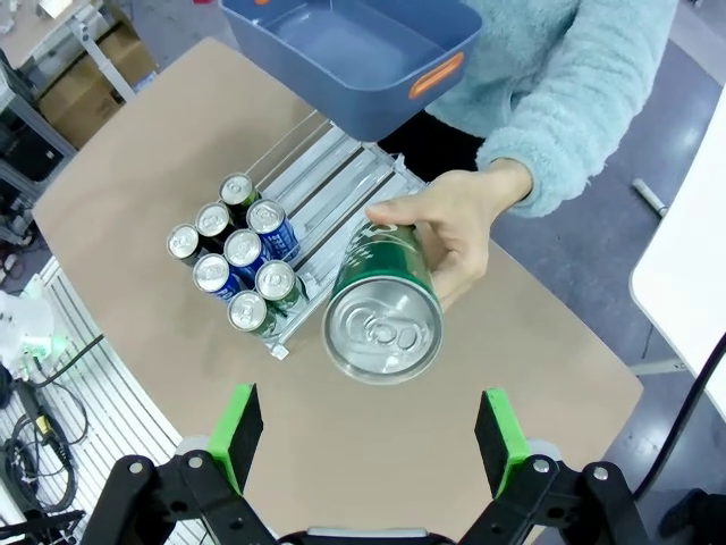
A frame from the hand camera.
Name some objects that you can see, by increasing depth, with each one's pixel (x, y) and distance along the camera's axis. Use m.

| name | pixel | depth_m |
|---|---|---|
| blue plastic bin | [370, 66] | 0.464 |
| blue soda can | [212, 274] | 0.518 |
| blue soda can | [245, 252] | 0.525 |
| blue soda can | [268, 219] | 0.537 |
| black soda can | [184, 243] | 0.549 |
| black soda can | [214, 224] | 0.555 |
| white table | [678, 281] | 0.638 |
| white metal rack | [324, 194] | 0.689 |
| white table | [123, 419] | 0.740 |
| cardboard box | [78, 103] | 1.450 |

